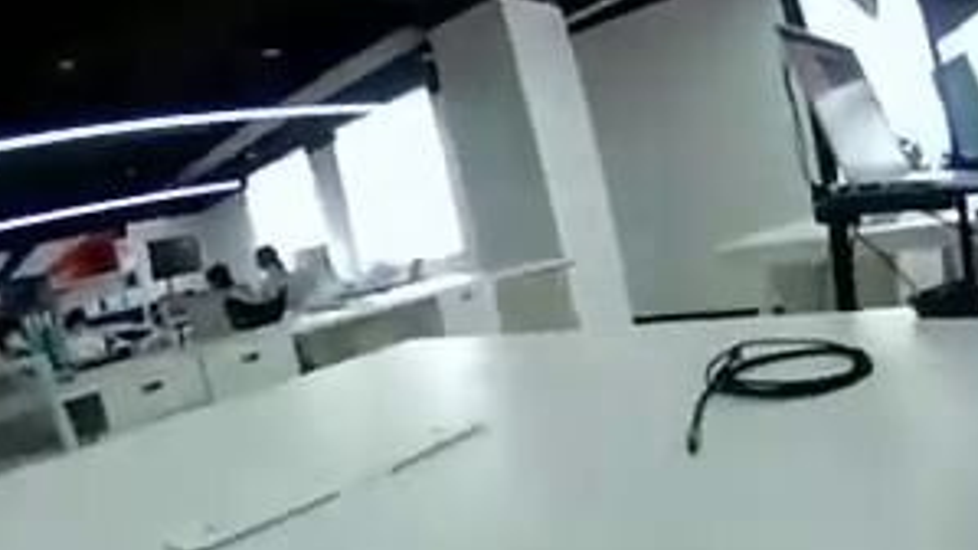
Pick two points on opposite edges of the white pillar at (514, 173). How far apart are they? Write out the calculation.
Actual size ~ 105.2 cm
Edges: (456, 186), (597, 155)
Apparent size = sqrt((597 - 456)**2 + (186 - 155)**2) = 144 px
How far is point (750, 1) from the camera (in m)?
4.057
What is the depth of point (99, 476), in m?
0.740
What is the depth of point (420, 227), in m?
5.870
